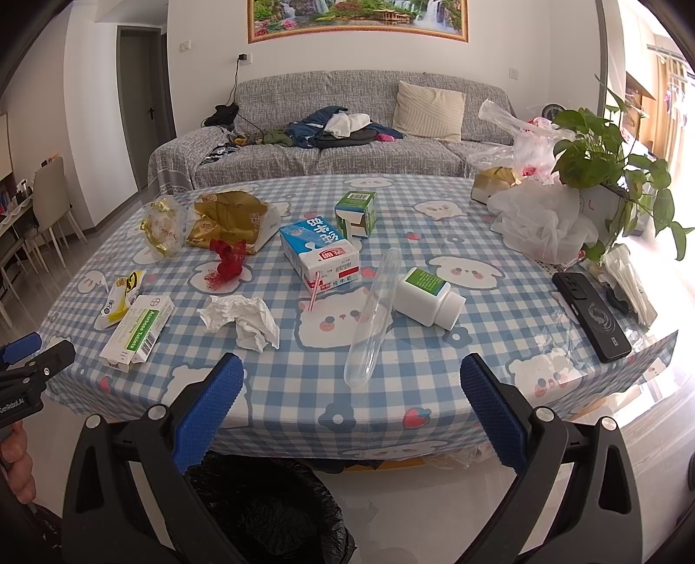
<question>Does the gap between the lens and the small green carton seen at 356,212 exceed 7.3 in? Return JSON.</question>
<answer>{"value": true}</answer>
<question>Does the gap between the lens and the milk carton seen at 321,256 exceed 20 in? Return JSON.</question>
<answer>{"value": false}</answer>
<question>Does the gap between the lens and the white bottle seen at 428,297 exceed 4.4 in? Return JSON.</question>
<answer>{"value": true}</answer>
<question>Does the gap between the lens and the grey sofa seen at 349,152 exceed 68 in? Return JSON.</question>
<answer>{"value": false}</answer>
